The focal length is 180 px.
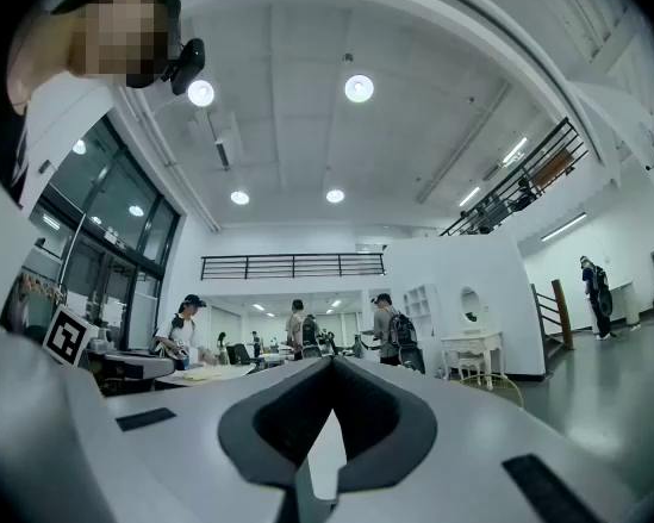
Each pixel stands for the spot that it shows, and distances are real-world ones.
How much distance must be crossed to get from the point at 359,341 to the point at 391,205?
4.97 m

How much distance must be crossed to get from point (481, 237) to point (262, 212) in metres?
6.09

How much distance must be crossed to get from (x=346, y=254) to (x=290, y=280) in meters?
2.00

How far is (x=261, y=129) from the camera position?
3.89 metres

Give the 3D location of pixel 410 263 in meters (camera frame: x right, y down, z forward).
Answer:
(2.076, 0.047, 4.201)

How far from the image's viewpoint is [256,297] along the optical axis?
5.21 m

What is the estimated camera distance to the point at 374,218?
20.330 ft

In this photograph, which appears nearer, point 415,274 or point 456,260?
point 456,260

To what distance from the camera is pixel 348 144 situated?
4429 mm

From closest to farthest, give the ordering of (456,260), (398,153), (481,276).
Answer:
(481,276) → (456,260) → (398,153)

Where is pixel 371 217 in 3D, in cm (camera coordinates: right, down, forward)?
(156.4, -158.7, 620.8)

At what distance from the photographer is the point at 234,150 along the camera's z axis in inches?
152.40

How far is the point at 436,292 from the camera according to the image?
3273 millimetres

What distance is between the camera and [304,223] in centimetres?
610.9

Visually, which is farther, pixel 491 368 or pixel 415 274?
pixel 415 274

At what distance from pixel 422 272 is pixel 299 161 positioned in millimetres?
4463

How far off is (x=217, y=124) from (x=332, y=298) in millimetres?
5742

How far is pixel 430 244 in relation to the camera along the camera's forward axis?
11.671 ft

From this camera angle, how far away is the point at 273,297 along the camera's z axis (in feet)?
17.31

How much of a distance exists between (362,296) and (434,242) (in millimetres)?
2682

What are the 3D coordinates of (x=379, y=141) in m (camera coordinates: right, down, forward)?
(1.395, -3.300, 4.286)

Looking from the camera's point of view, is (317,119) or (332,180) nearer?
(317,119)

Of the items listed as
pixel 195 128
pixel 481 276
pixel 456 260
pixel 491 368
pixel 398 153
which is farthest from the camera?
pixel 398 153
